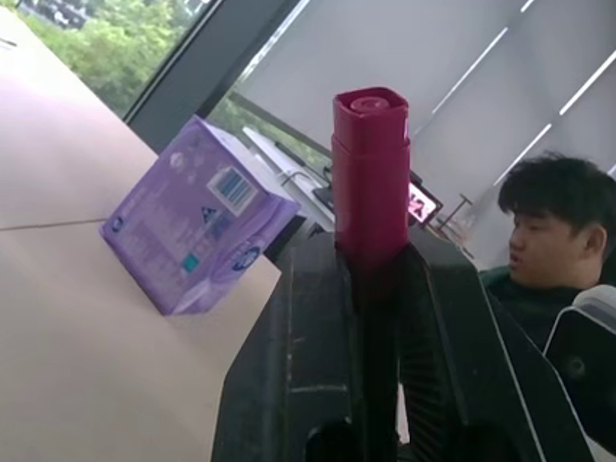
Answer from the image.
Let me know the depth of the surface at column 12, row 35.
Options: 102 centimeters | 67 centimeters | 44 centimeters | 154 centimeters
67 centimeters
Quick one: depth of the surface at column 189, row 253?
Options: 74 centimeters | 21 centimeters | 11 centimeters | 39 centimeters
39 centimeters
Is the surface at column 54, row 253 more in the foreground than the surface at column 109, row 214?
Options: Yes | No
Yes
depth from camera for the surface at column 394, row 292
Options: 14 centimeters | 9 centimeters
9 centimeters
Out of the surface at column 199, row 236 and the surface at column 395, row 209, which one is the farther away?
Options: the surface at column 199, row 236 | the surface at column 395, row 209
the surface at column 199, row 236
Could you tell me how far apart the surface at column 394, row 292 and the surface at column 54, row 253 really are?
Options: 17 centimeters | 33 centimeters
33 centimeters
